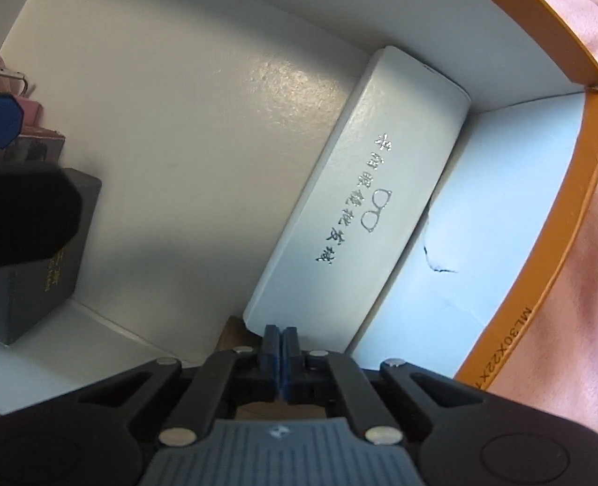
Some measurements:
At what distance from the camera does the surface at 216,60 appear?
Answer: 17.1 cm
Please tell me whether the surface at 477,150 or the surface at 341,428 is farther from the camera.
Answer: the surface at 477,150
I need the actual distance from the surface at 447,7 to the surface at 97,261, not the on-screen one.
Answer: 22.7 cm
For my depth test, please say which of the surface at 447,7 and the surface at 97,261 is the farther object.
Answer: the surface at 97,261
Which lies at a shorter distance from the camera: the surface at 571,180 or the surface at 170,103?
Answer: the surface at 571,180
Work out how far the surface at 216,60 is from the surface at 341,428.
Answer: 18.4 cm
